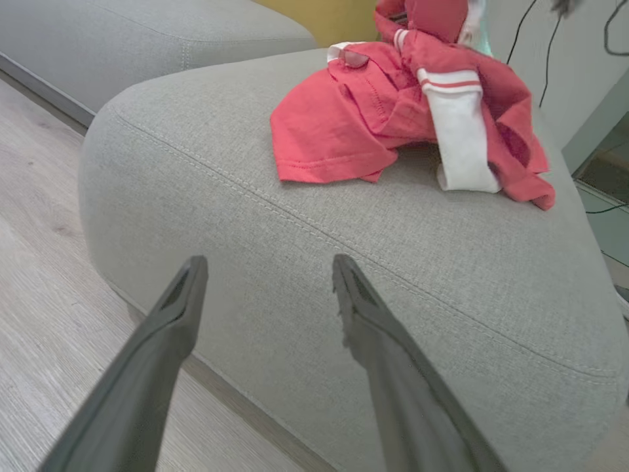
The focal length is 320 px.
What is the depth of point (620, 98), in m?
0.960
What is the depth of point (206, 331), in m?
0.327
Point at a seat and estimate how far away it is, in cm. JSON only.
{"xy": [386, 275], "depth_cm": 23.6}
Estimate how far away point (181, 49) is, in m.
0.565
